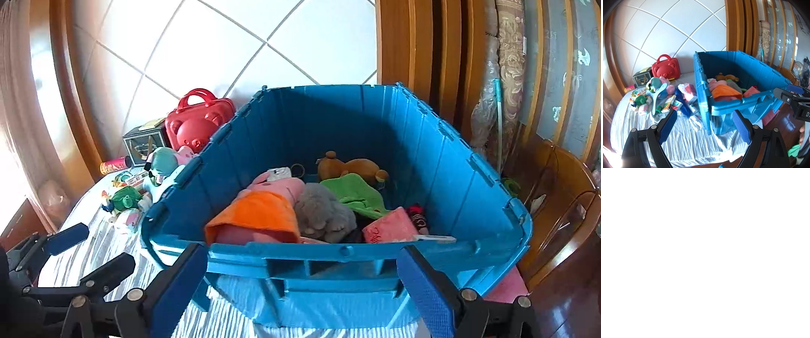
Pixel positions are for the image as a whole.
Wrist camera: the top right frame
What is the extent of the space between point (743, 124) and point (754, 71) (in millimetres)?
513

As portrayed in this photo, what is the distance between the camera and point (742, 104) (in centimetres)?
17.3

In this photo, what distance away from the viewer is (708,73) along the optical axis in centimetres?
72.7

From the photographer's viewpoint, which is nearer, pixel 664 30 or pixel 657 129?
pixel 657 129

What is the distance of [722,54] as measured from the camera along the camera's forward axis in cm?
64.7

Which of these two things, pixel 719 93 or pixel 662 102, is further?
pixel 662 102

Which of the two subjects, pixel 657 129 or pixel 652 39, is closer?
pixel 657 129

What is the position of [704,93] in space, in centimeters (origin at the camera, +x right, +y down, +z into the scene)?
(0.0, 1.2, 17.6)

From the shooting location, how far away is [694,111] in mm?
475

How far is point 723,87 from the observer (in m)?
0.298

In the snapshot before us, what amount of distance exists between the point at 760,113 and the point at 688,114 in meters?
0.400

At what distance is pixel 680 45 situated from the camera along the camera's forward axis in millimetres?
775

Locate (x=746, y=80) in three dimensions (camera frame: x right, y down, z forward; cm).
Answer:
(32.7, -5.8, 56.4)

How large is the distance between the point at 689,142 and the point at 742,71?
0.638m

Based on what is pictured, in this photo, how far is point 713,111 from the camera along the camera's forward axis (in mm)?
168

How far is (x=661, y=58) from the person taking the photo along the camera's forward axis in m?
0.745

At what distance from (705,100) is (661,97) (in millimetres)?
541
